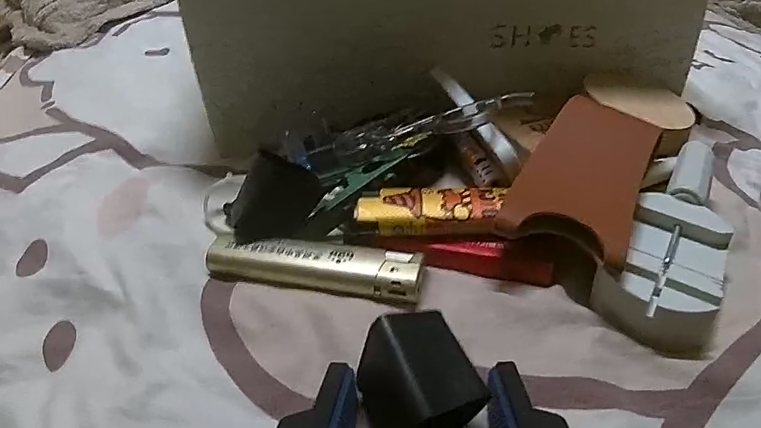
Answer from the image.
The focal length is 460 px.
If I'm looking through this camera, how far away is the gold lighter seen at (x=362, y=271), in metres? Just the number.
0.153
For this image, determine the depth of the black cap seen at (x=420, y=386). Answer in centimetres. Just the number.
10.3
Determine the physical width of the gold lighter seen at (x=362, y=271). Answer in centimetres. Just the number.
1.6
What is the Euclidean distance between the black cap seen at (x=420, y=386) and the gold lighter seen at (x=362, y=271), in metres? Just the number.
0.059
